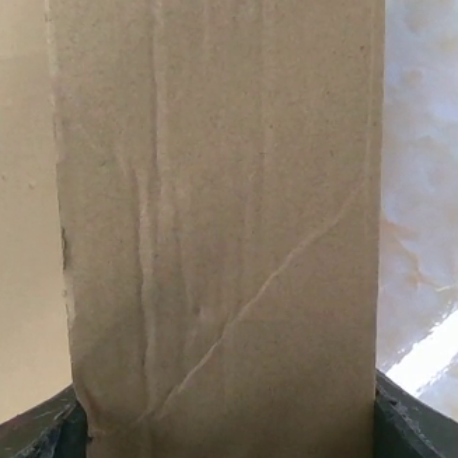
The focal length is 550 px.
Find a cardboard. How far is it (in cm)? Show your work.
Pixel: (217, 76)
Edges: (67, 287), (376, 287)
Size in the image = 376 − 67 = 309 px
Real size ≈ 5.8 cm
Depth = focal length × real size ÷ size in the image = 550 × 5.8 ÷ 309 = 10.3 cm
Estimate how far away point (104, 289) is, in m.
0.10
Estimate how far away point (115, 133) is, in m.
0.10
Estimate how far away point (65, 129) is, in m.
0.10
